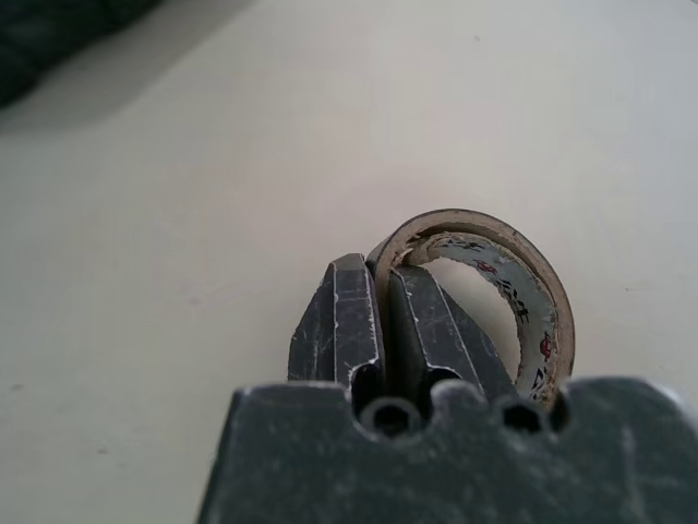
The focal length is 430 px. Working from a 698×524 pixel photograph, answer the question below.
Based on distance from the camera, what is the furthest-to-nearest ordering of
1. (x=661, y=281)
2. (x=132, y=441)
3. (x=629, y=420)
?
1. (x=661, y=281)
2. (x=132, y=441)
3. (x=629, y=420)

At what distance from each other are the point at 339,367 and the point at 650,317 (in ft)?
0.301

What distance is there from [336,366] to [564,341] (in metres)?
0.061

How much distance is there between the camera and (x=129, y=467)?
9.2 cm

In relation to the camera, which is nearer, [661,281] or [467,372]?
[467,372]

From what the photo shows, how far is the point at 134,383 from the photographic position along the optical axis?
3.89 inches

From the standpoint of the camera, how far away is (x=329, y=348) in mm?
65

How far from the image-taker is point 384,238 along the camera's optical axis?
0.109 m

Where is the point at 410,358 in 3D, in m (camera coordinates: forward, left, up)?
(0.066, -0.010, -0.015)

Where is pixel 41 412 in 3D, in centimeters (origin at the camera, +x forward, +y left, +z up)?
(9.6, 6.8, -3.5)

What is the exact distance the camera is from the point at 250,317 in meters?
0.104

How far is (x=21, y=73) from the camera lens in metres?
0.118

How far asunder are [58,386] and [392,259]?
0.267ft

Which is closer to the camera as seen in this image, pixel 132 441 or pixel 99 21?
pixel 132 441

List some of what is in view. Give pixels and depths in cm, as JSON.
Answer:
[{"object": "small dark tape roll", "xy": [524, 286], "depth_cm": 10.4}]

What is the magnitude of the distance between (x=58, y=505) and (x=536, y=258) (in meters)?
0.116

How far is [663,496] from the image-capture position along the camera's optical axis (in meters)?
0.046

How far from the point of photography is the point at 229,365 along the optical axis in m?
0.100
